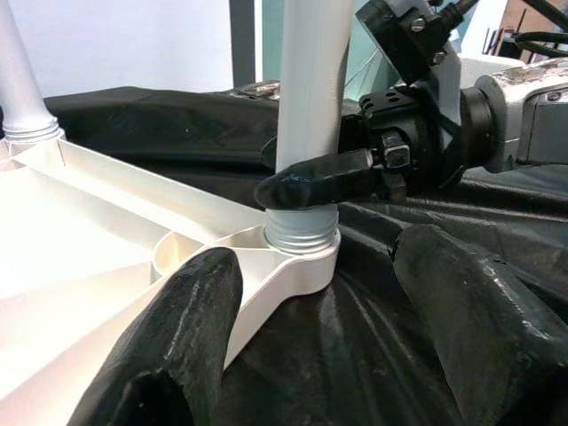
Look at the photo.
How wide do my fingers need to spread to hold the threaded socket? A rough figure will do.
3 cm.
Check the length of the threaded socket. A rough figure will do.
4 cm.
